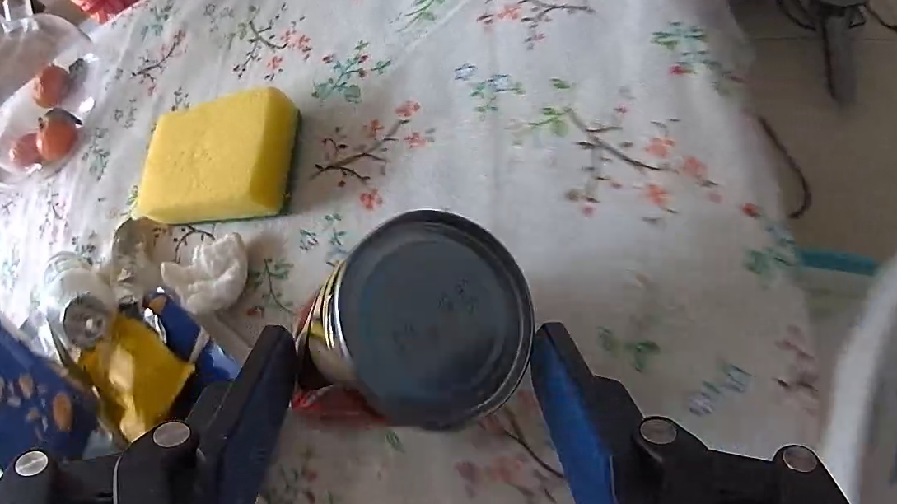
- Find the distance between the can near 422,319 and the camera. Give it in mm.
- Approx. 117mm.
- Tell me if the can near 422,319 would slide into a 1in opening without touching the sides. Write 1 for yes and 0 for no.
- 0
